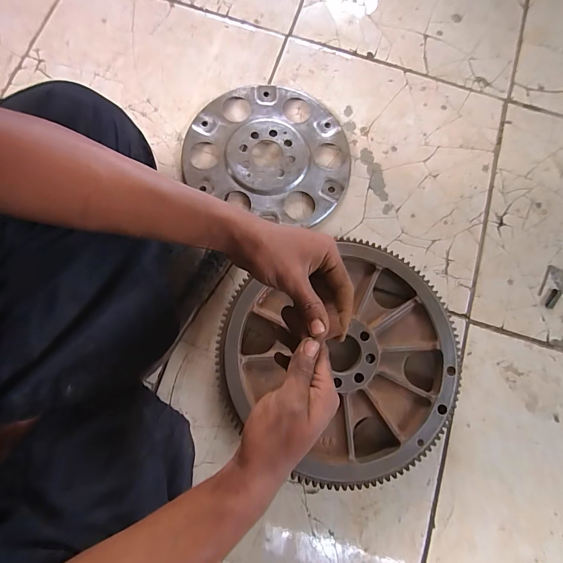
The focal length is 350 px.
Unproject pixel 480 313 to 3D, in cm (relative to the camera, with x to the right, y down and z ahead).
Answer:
(29.8, 4.7, 52.3)

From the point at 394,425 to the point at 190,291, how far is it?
1.052ft

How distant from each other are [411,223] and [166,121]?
43.7cm

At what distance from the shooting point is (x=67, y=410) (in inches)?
14.72

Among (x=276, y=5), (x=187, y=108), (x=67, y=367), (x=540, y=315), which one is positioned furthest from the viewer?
(x=276, y=5)

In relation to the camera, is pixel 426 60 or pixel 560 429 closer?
pixel 560 429

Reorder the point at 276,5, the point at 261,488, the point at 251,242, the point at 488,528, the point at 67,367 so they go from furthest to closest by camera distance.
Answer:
1. the point at 276,5
2. the point at 488,528
3. the point at 67,367
4. the point at 251,242
5. the point at 261,488

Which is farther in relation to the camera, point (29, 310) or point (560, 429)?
point (560, 429)

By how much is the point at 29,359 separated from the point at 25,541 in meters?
0.16

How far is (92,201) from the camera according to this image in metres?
0.29

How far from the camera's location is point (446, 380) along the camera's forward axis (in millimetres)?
452

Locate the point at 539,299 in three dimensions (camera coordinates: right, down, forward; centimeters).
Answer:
(39.1, 2.7, 53.0)

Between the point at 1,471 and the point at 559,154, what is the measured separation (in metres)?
0.87

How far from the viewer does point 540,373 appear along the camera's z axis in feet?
1.66

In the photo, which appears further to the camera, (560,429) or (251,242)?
(560,429)

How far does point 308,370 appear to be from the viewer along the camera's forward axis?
296mm

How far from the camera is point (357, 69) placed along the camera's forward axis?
625mm

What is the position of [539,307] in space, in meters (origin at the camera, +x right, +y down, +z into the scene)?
(0.388, 0.040, 0.526)

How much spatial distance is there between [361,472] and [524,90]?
686mm

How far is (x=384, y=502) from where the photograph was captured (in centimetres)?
45.8

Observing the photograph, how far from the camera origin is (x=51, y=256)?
1.088ft

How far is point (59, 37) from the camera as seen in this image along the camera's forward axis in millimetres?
614

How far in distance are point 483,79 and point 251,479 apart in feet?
2.40
